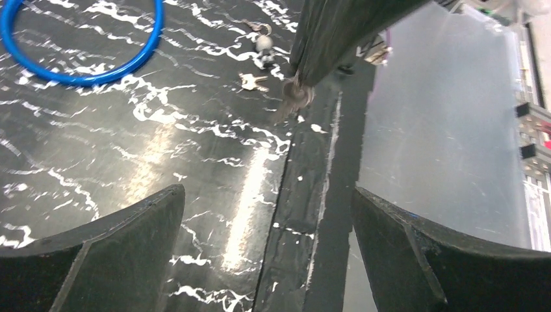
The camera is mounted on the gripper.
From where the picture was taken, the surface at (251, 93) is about 43 cm away.
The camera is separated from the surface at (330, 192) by 42 cm.
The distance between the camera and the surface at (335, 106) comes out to 48 cm.
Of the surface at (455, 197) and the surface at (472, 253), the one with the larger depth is the surface at (455, 197).
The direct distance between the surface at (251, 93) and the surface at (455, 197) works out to 40 cm.
